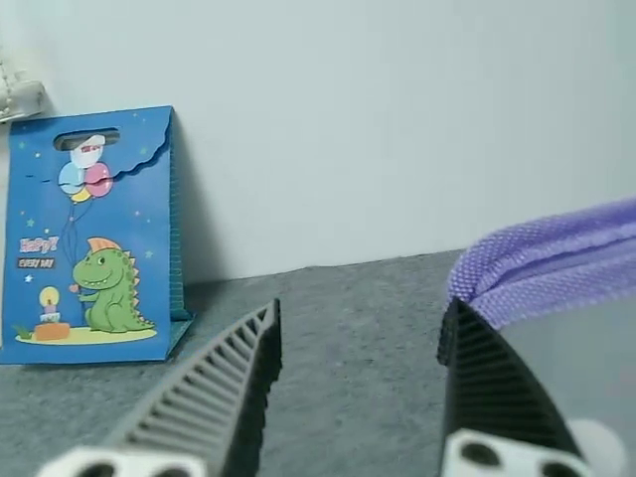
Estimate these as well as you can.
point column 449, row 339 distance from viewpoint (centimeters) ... 11.2
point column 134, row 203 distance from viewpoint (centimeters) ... 46.3
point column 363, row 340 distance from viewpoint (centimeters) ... 41.5
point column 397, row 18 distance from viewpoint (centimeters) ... 42.7
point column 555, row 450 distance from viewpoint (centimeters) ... 7.2
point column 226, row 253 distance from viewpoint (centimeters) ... 56.1
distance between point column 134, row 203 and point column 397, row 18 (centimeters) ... 31.7
